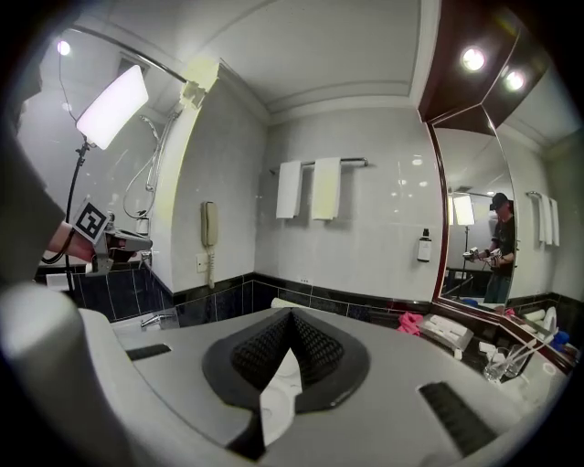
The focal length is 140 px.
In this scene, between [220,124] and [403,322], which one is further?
[220,124]

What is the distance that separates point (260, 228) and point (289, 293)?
1.624 ft

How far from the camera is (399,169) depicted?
24.06 inches

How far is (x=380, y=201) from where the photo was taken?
2.157 ft

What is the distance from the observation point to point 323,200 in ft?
2.306

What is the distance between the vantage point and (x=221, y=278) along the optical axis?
0.736 m

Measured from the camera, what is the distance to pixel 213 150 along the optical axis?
0.614 metres

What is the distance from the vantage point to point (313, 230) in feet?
2.667

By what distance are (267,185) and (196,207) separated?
521mm

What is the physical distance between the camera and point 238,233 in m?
0.851

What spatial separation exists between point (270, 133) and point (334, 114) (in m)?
0.523

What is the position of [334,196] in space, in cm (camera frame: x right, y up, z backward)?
(21.8, 19.2, -67.6)

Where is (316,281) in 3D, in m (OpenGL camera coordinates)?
(0.147, -0.289, -0.791)

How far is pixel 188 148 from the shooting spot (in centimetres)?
49.5

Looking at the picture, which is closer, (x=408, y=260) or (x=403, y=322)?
(x=403, y=322)

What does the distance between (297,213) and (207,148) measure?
59.9 centimetres

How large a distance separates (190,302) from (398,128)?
1512 mm

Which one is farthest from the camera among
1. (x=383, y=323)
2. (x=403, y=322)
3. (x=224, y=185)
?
(x=224, y=185)

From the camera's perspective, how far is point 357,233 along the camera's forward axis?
0.705m

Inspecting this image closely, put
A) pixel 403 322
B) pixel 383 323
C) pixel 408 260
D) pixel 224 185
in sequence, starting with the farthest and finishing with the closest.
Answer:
pixel 224 185
pixel 408 260
pixel 383 323
pixel 403 322

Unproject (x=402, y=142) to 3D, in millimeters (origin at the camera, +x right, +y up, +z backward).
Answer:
(643, 540, -595)

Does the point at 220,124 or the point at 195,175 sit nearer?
the point at 195,175

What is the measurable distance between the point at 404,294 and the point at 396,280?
0.099 meters
